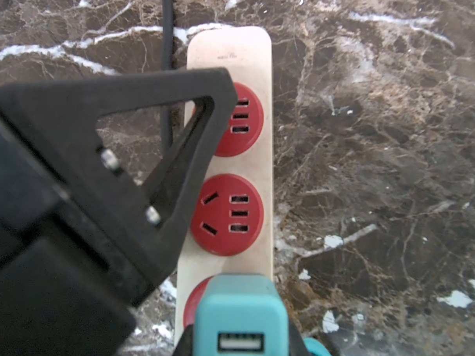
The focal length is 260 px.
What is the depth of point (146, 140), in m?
0.173
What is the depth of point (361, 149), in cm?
14.8
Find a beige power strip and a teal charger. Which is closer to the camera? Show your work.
Beige power strip: at (237, 49), depth: about 13.8 cm
Teal charger: at (239, 353), depth: about 6.9 cm
Depths: 6.9 < 13.8
Closer to the camera: teal charger
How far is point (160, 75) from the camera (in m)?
0.088
